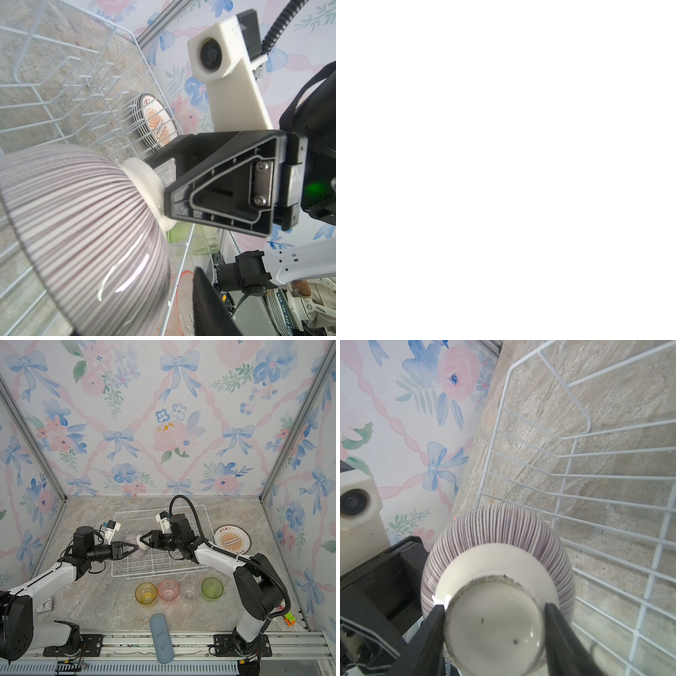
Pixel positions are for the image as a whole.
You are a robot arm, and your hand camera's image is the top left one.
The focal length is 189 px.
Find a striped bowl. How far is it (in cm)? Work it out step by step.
Pixel: (85, 221)
Endpoints: (34, 269), (148, 207)
Span in the image = sqrt((148 - 34)**2 + (269 - 207)**2) = 130 px
Physical span ~ 4.6 cm
Depth = focal length * physical span / span in the image = 189 * 4.6 / 130 = 6.7 cm
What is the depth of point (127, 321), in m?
0.062
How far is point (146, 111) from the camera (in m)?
0.503
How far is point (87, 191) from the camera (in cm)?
6.7
